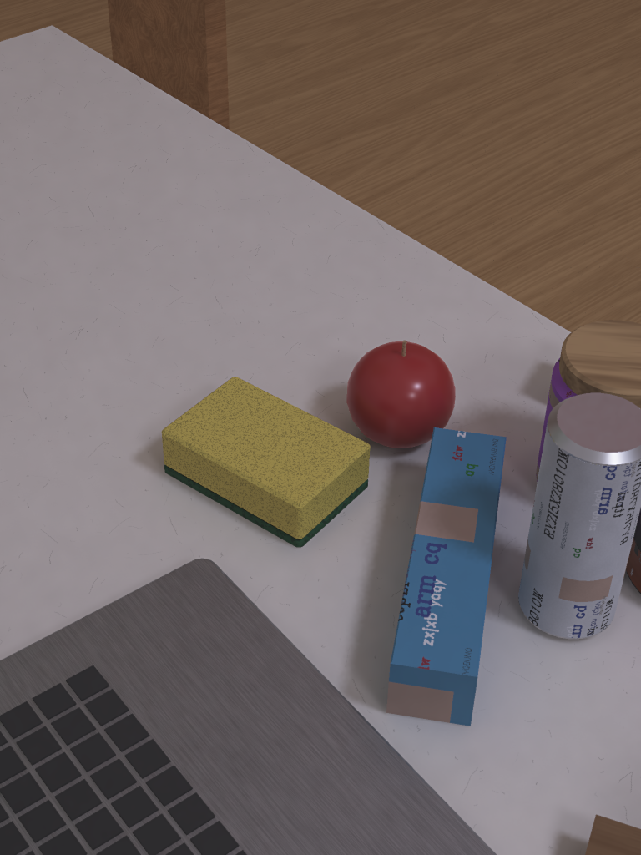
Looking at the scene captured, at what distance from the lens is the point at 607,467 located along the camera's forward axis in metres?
0.632

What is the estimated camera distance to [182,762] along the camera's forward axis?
25.18 inches

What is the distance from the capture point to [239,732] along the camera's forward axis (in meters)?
0.653

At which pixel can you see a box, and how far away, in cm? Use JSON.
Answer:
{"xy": [447, 580], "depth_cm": 69.4}

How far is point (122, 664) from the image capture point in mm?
685

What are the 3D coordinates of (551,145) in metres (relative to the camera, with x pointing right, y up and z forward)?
(0.472, 0.576, 2.724)

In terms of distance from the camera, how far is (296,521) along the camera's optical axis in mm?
752

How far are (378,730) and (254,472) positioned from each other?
0.171 meters

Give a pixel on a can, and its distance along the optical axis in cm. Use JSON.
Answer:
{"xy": [582, 515], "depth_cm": 65.4}

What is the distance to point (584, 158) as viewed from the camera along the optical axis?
2.687 meters

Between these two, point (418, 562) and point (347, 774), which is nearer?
point (347, 774)

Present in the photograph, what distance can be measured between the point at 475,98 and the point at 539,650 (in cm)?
233.1

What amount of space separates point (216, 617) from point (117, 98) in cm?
62.8

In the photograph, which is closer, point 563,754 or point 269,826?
point 269,826

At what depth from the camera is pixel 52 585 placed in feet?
2.431

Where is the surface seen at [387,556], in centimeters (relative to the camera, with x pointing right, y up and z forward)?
(3.8, -7.4, 76.2)

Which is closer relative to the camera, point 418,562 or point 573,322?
point 418,562

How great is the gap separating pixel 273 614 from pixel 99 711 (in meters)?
0.114

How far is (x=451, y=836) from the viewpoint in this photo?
24.09 inches
